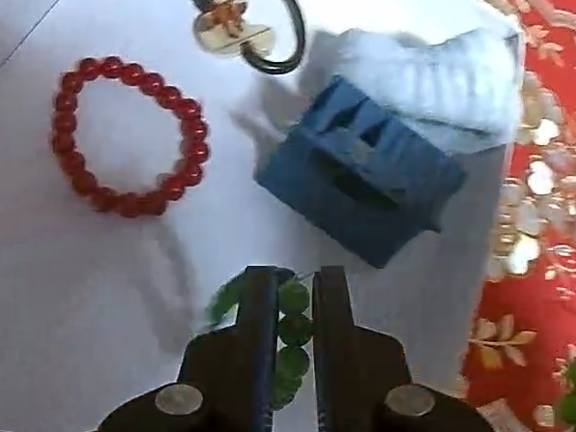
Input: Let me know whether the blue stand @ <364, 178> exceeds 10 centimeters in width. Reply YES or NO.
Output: NO
